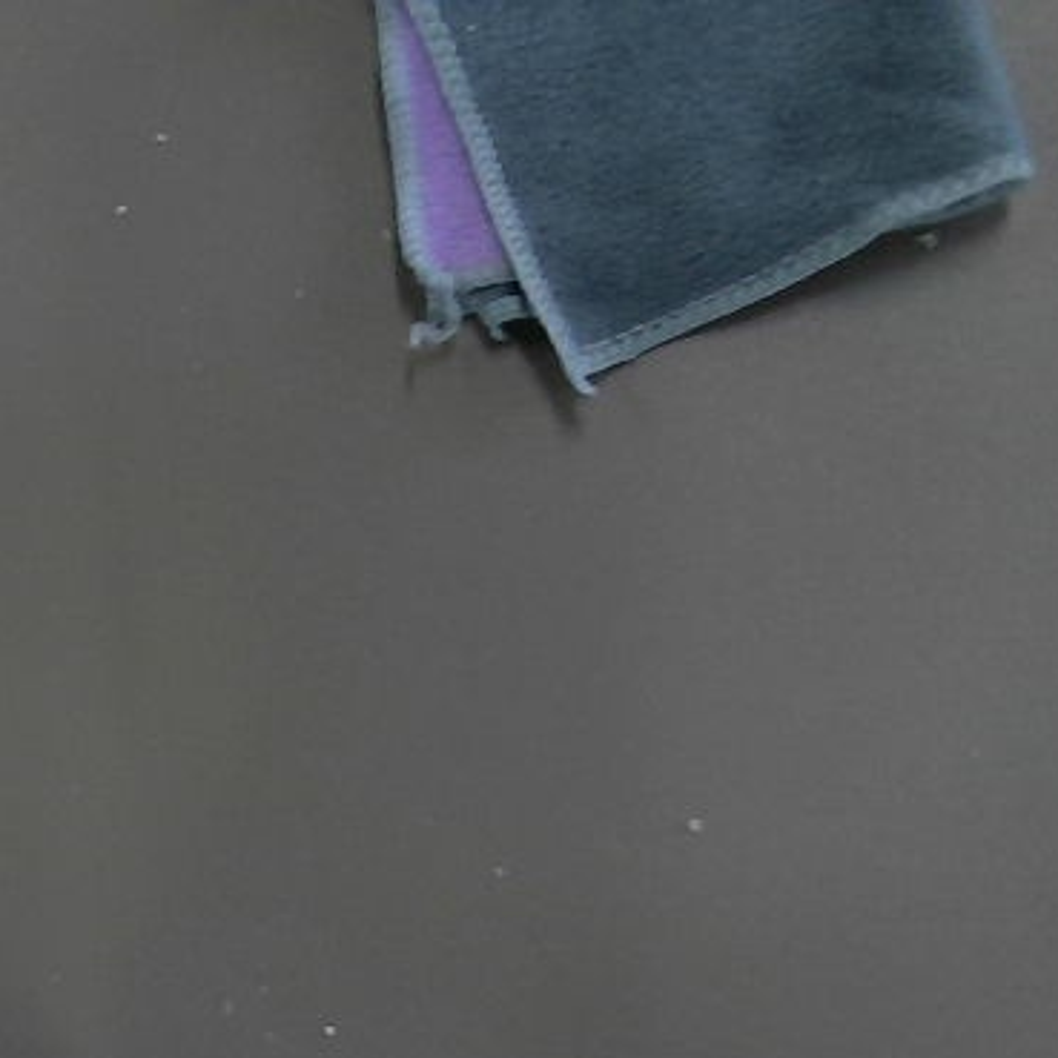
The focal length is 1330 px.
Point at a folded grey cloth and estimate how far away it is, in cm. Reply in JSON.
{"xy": [709, 144], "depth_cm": 28.9}
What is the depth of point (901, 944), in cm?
28.4
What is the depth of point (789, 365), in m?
0.293
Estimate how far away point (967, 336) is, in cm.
28.6
